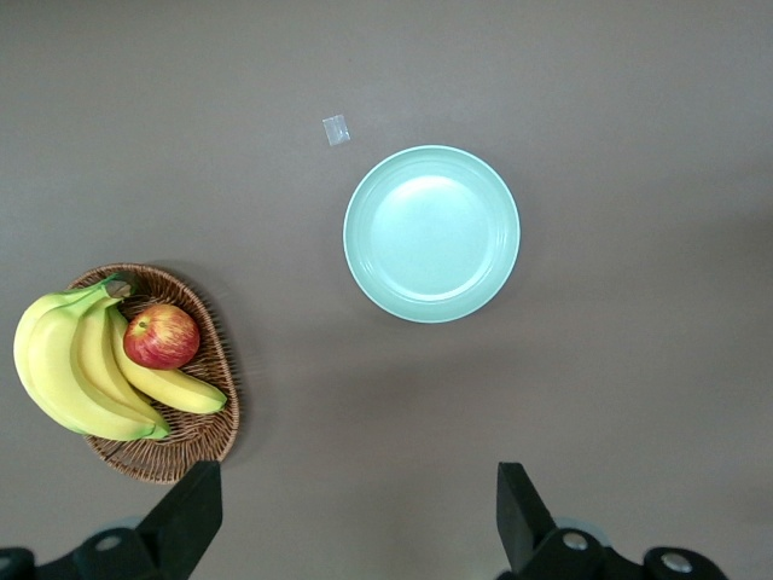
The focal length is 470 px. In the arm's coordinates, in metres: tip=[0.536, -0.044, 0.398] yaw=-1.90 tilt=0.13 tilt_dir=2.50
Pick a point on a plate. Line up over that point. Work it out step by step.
Plate: at (430, 222)
Going straight down, the gripper lands at: (394, 279)
Error right in the image ~ 0.043 m
Error up in the image ~ 0.065 m
Image right, in the arm's axes = (cos(yaw), sin(yaw)) = (cos(-1.90), sin(-1.90)) = (-0.323, -0.946)
Image up, in the arm's axes = (-sin(yaw), cos(yaw)) = (0.946, -0.323)
Move = error right * image right + error up * image up = 0.043 * (-0.323, -0.946) + 0.065 * (0.946, -0.323) = (0.048, -0.062) m
Target = tip + move = (0.536, -0.044) + (0.048, -0.062) = (0.584, -0.106) m
Distance to move = sqrt(0.048**2 + (-0.062)**2) = 0.078 m
Already lined up (within 0.02 m)? 0.078 >= 0.02, so no
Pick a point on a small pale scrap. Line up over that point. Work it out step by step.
Small pale scrap: at (336, 129)
Going straight down, the gripper lands at: (394, 279)
Error right in the image ~ -0.061 m
Error up in the image ~ 0.170 m
Image right, in the arm's axes = (cos(yaw), sin(yaw)) = (cos(-1.90), sin(-1.90)) = (-0.323, -0.946)
Image up, in the arm's axes = (-sin(yaw), cos(yaw)) = (0.946, -0.323)
Move = error right * image right + error up * image up = -0.061 * (-0.323, -0.946) + 0.170 * (0.946, -0.323) = (0.181, 0.003) m
Target = tip + move = (0.536, -0.044) + (0.181, 0.003) = (0.717, -0.041) m
Distance to move = sqrt(0.181**2 + 0.003**2) = 0.181 m
Already lined up (within 0.02 m)? 0.181 >= 0.02, so no
